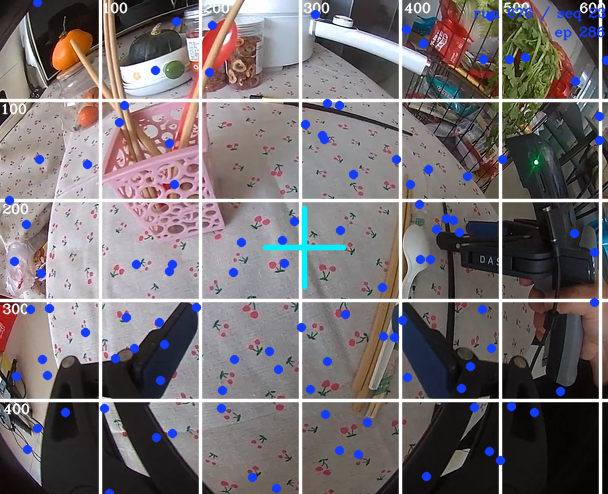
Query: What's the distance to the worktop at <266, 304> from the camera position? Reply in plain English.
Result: Its depth is about 18.0 centimetres.
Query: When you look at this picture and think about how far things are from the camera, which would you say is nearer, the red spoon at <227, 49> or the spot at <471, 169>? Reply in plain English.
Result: It's the red spoon at <227, 49>.
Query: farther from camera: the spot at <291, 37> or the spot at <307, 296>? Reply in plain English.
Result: The spot at <291, 37>.
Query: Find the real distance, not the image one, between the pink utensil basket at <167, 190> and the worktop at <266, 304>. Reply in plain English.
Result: My estimate is 11.4 centimetres.
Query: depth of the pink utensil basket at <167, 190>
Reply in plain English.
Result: 14.1 centimetres or so.
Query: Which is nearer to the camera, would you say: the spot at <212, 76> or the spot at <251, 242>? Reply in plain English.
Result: It looks like the spot at <251, 242> is nearer.
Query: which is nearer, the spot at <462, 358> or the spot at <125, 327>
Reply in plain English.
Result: Looks like the spot at <462, 358>.
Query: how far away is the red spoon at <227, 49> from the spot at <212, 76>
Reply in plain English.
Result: 20.6 centimetres
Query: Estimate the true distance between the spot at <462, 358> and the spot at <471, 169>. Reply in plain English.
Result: Straight line: 50.9 centimetres.
